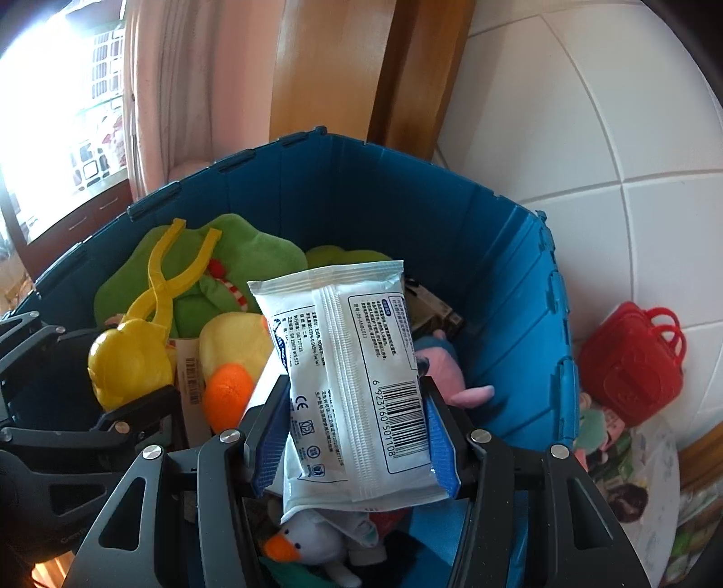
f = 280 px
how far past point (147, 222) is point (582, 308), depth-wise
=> Approximately 334 mm.
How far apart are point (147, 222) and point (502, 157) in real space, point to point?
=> 625 mm or so.
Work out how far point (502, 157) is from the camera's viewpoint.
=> Its depth is about 472 mm.
